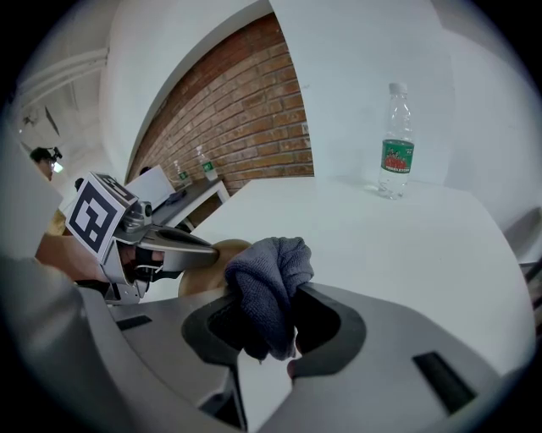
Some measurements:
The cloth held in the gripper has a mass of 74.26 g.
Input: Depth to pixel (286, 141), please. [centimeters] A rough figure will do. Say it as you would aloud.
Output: Fifty-one centimetres.
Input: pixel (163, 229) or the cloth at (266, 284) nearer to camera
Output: The cloth at (266, 284).
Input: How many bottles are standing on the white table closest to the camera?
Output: There is one bottle on the closest white table.
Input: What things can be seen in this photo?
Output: Gripper, cloth, plastic bottles, tables, marker cube, brick wall
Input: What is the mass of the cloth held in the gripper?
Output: The cloth has a mass of 74.26 g.
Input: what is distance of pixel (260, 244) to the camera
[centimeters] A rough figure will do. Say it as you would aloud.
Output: Eleven centimetres.
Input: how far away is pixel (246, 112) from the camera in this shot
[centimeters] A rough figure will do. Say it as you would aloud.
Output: Forty-eight centimetres.
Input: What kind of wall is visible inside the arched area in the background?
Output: It is a reddish-brown brick wall.
